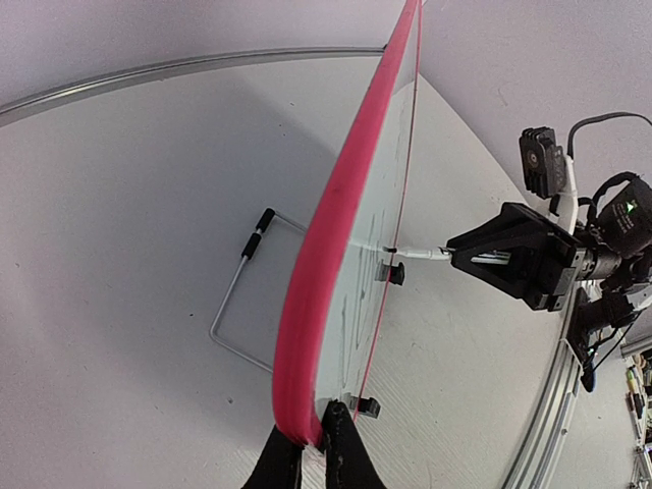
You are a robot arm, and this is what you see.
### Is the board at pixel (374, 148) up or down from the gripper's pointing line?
up

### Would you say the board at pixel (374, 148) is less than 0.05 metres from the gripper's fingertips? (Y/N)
N

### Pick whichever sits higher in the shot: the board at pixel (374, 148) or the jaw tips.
the board at pixel (374, 148)

